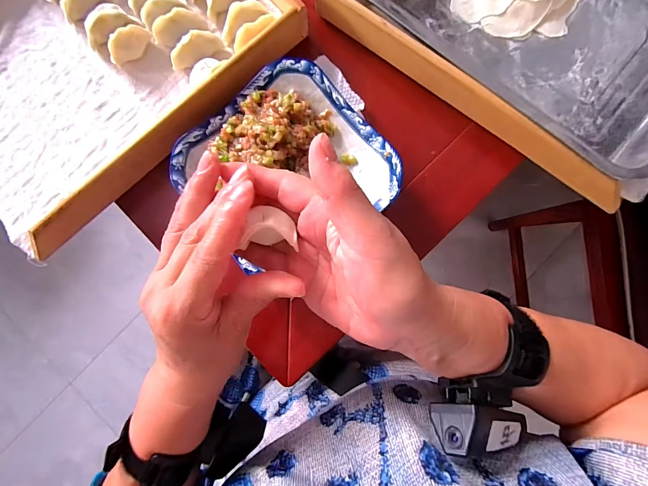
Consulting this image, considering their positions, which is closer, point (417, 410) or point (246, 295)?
point (246, 295)

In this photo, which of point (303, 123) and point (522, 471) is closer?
point (522, 471)

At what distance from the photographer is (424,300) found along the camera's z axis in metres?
0.171

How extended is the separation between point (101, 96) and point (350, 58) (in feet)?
0.922

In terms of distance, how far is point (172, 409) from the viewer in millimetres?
223

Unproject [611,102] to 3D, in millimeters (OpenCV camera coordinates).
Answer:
(296, -145, 334)

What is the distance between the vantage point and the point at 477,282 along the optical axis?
1048mm

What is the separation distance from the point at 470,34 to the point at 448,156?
135mm

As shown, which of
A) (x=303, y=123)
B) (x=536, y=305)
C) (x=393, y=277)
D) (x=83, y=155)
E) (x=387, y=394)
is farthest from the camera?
(x=536, y=305)

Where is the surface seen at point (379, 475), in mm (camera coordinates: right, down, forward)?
(36, 150, 209)

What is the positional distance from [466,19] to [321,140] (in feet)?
1.022

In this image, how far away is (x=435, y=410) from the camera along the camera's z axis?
0.209 metres

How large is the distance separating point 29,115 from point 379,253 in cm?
43.3

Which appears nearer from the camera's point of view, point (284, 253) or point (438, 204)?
point (284, 253)

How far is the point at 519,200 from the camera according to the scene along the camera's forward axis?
0.954 metres

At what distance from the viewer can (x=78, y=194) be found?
0.314 metres

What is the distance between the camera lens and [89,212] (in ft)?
1.105

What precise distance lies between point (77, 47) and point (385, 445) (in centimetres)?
50.0

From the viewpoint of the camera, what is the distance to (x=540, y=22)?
1.122 feet

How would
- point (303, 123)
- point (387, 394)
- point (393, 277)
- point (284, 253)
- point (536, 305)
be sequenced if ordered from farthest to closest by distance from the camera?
point (536, 305) > point (303, 123) > point (387, 394) > point (284, 253) > point (393, 277)

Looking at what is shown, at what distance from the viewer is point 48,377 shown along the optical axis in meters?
1.360

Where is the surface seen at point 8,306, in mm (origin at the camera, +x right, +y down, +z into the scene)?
(-1196, 242, 1226)

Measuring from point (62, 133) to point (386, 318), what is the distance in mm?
410
